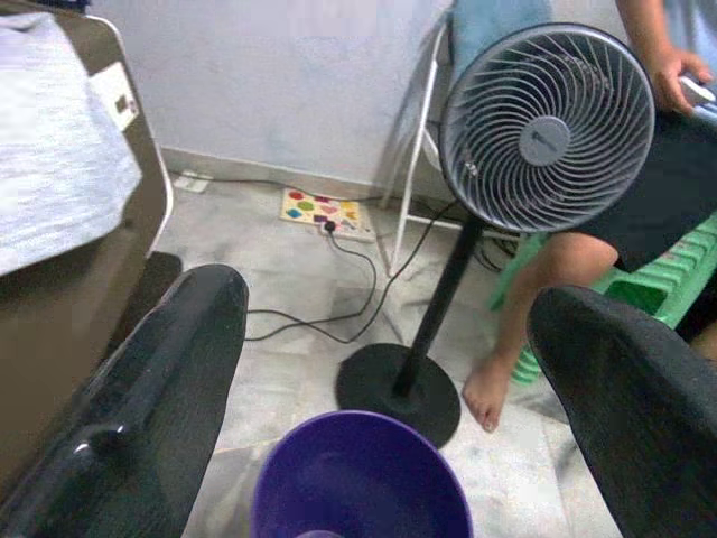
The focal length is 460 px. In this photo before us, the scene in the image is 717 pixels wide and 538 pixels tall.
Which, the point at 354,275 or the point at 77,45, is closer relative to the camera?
the point at 77,45

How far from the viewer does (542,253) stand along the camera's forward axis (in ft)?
2.77

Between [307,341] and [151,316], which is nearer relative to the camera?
[151,316]

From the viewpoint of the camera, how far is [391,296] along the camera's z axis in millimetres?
1316

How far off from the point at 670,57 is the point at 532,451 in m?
0.83

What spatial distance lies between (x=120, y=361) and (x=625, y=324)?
0.08m

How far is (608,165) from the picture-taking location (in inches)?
22.64

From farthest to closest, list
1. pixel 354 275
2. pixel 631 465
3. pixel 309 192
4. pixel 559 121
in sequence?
pixel 309 192, pixel 354 275, pixel 559 121, pixel 631 465

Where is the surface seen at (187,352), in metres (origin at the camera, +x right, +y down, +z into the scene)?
(-0.027, 0.012, 0.068)

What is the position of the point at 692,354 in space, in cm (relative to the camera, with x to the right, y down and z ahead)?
(4.9, 1.3, 6.9)

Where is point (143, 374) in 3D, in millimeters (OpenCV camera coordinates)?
(-30, 14, 61)

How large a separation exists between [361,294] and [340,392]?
13.96 inches

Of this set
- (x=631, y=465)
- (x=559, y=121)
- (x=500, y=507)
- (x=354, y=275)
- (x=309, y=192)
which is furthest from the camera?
(x=309, y=192)

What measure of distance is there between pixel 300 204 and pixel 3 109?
1.31 meters

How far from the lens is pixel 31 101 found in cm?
25.8

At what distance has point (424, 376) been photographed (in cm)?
109.5

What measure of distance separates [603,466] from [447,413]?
100.7 cm

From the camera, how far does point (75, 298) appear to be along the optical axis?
0.32m

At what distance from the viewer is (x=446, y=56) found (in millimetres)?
1302

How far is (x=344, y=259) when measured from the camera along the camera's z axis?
138.9 centimetres

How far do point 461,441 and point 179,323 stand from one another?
103.5 cm

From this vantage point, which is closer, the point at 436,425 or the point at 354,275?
the point at 436,425

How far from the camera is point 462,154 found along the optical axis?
1.966 feet
